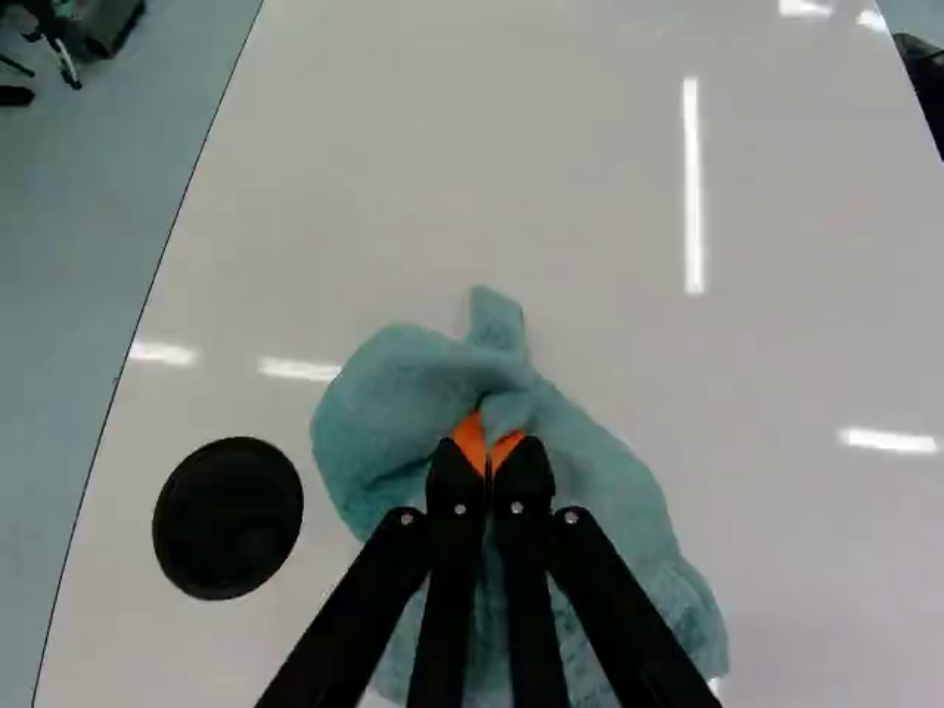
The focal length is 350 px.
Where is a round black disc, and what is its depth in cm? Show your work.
Position in the image: (229, 518)
Edge pixels: (227, 438), (227, 599)
Apparent size = 599 - 438 = 161 px
Real size ≈ 9.0 cm
Depth = focal length × real size / apparent size = 350 × 9.0 / 161 = 19.6 cm
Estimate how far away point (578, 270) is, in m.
0.241
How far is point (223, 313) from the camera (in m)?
0.237
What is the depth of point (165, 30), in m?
1.238
